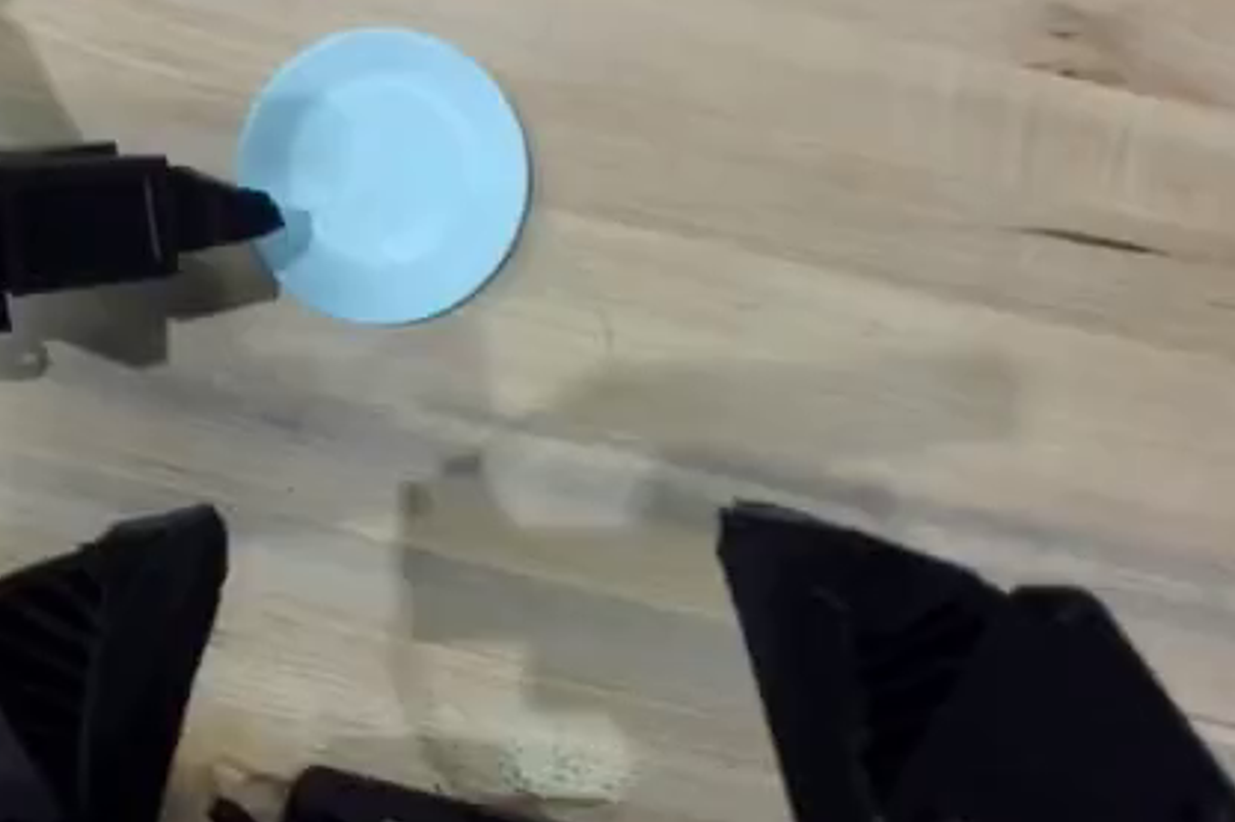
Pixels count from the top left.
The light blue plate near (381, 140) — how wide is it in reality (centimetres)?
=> 11.5 cm.
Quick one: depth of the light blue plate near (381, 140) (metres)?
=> 0.426 m.
